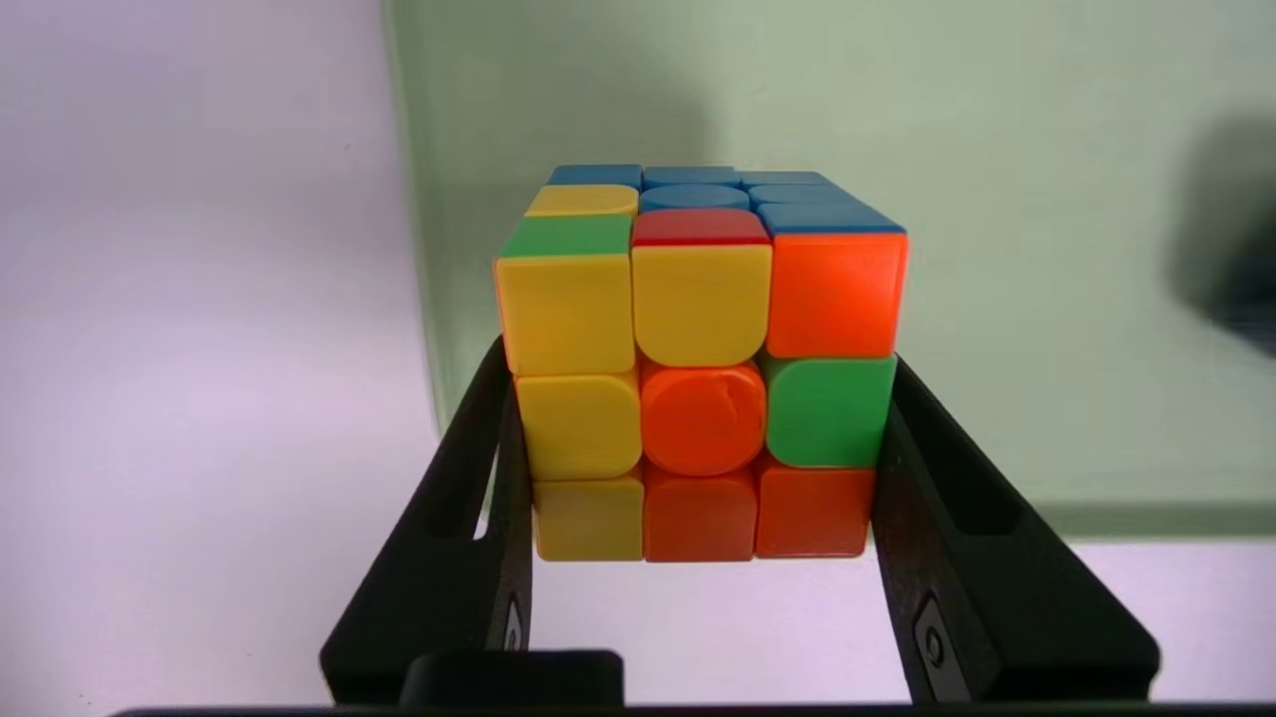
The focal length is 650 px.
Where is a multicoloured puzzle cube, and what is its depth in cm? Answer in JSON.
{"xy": [702, 280], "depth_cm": 10.0}
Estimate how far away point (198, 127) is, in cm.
17.9
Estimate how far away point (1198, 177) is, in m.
0.177
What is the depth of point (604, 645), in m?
0.236
